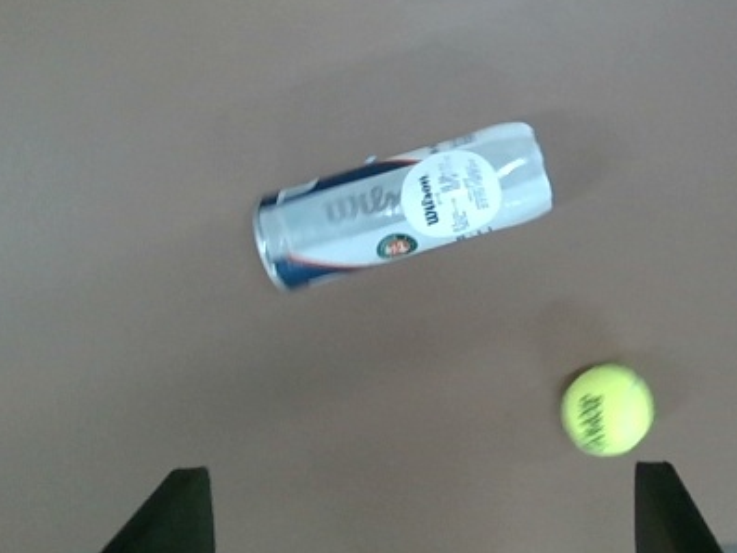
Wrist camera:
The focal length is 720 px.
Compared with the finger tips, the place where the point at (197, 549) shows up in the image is lower.
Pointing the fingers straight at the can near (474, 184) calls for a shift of 1.6 centimetres right and 4.1 centimetres up.
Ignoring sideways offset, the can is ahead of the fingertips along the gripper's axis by 34.8 centimetres.
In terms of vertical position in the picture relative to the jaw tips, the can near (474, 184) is further up.
